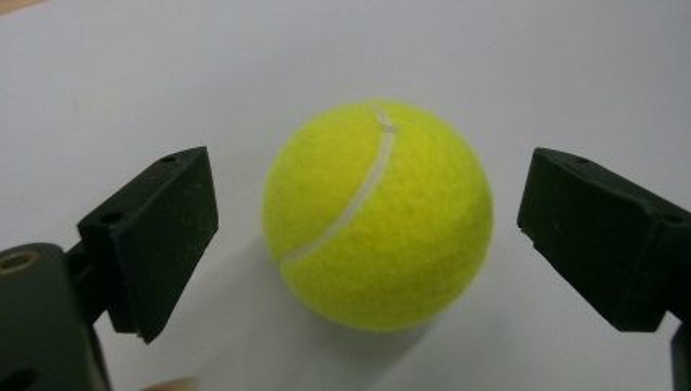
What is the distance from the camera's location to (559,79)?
0.600 feet

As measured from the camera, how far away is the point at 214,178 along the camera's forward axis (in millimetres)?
143

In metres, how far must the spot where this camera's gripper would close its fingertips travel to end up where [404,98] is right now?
0.077

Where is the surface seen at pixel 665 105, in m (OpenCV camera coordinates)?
(0.167, -0.047, 0.183)

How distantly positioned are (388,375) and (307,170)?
8.0cm

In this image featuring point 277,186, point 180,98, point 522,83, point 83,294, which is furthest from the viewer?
point 522,83

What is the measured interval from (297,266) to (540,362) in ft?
0.326

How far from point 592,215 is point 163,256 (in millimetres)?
91

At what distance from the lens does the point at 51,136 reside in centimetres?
14.4

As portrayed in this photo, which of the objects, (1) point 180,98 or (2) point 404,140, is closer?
(2) point 404,140

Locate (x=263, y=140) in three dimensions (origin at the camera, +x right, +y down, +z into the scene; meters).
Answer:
(-0.035, -0.024, 0.152)

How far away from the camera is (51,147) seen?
5.58 inches

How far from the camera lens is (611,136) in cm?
17.1

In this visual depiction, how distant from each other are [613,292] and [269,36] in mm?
172

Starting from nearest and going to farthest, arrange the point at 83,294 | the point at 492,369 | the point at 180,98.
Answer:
the point at 83,294 → the point at 492,369 → the point at 180,98

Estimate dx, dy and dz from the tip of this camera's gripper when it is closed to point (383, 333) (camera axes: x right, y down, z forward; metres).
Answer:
(0.009, 0.053, 0.017)

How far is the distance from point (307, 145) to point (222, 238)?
0.066 meters

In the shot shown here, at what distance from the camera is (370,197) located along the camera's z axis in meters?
0.077

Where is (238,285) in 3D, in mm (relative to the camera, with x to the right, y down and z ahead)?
(-38, 32, 127)

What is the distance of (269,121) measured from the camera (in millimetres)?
156

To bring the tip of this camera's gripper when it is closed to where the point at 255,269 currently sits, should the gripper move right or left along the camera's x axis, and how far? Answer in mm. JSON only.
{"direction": "left", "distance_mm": 38}

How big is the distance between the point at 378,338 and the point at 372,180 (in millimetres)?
71

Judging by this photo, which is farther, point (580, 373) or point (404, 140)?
point (580, 373)

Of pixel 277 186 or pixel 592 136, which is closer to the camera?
pixel 277 186

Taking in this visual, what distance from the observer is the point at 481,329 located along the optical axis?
12.8cm

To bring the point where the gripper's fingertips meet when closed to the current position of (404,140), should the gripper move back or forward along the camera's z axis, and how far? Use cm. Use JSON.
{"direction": "back", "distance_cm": 2.7}

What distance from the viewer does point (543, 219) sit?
0.292ft
